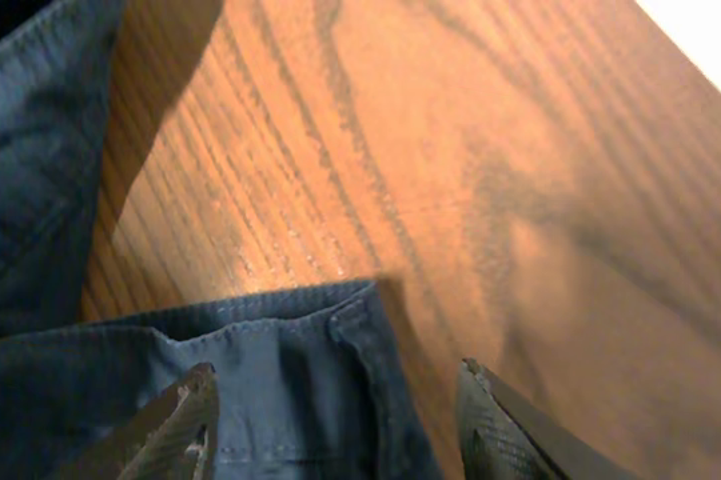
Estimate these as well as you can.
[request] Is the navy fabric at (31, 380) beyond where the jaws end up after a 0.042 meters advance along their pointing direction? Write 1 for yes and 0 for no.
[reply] 0
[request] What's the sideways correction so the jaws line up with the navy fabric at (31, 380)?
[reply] left by 0.09 meters
